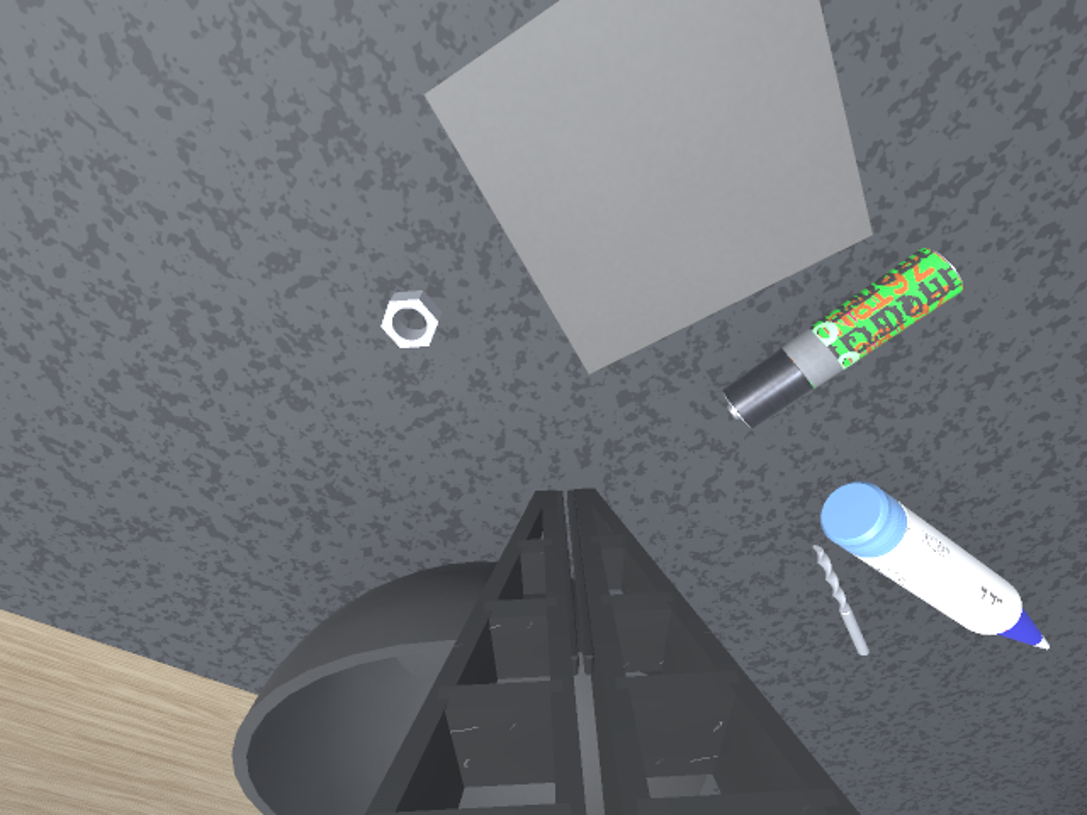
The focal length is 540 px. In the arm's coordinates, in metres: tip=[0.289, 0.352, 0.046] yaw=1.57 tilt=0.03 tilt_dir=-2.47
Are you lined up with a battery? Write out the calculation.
Battery: at (844, 337)
Where the gripper would land: (559, 424)
Gap right in the image ≈ 0.054 m
Gap up in the image ≈ 0.023 m
Image right, in the arm's axes = (cos(yaw), sin(yaw)) = (cos(1.57), sin(1.57)) = (0.001, 1.000)
Image up, in the arm's axes = (-sin(yaw), cos(yaw)) = (-1.000, 0.001)
Move = gap right × image right + gap up × image up = 0.054 × (0.001, 1.000) + 0.023 × (-1.000, 0.001) = (-0.023, 0.054) m
Target = tip + move = (0.289, 0.352) + (-0.023, 0.054) = (0.266, 0.406) m
Length of the move = √((-0.023)² + 0.054²) = 0.059 m
Lined up (within 0.02 m)? 0.059 ≥ 0.02, so no
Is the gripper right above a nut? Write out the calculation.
Nut: at (401, 330)
Where the gripper would land: (559, 424)
Gap right in the image ≈ -0.030 m
Gap up in the image ≈ 0.025 m
Image right, in the arm's axes = (cos(yaw), sin(yaw)) = (cos(1.57), sin(1.57)) = (0.001, 1.000)
Image up, in the arm's axes = (-sin(yaw), cos(yaw)) = (-1.000, 0.001)
Move = gap right × image right + gap up × image up = -0.030 × (0.001, 1.000) + 0.025 × (-1.000, 0.001) = (-0.025, -0.030) m
Target = tip + move = (0.289, 0.352) + (-0.025, -0.030) = (0.264, 0.322) m
Length of the move = √((-0.025)² + (-0.030)²) = 0.039 m
Lined up (within 0.02 m)? 0.039 ≥ 0.02, so no
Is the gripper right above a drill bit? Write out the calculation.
Drill bit: at (843, 603)
Where the gripper would land: (559, 424)
Gap right in the image ≈ 0.079 m
Gap up in the image ≈ -0.063 m
Image right, in the arm's axes = (cos(yaw), sin(yaw)) = (cos(1.57), sin(1.57)) = (0.001, 1.000)
Image up, in the arm's axes = (-sin(yaw), cos(yaw)) = (-1.000, 0.001)
Move = gap right × image right + gap up × image up = 0.079 × (0.001, 1.000) + (-0.063) × (-1.000, 0.001) = (0.063, 0.079) m
Target = tip + move = (0.289, 0.352) + (0.063, 0.079) = (0.352, 0.431) m
Length of the move = √(0.063² + 0.079²) = 0.101 m
Lined up (within 0.02 m)? 0.101 ≥ 0.02, so no
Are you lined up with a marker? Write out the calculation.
Marker: at (924, 562)
Where the gripper would land: (559, 424)
Gap right in the image ≈ 0.084 m
Gap up in the image ≈ -0.032 m
Image right, in the arm's axes = (cos(yaw), sin(yaw)) = (cos(1.57), sin(1.57)) = (0.001, 1.000)
Image up, in the arm's axes = (-sin(yaw), cos(yaw)) = (-1.000, 0.001)
Move = gap right × image right + gap up × image up = 0.084 × (0.001, 1.000) + (-0.032) × (-1.000, 0.001) = (0.032, 0.084) m
Target = tip + move = (0.289, 0.352) + (0.032, 0.084) = (0.321, 0.436) m
Length of the move = √(0.032² + 0.084²) = 0.090 m
Lined up (within 0.02 m)? 0.090 ≥ 0.02, so no
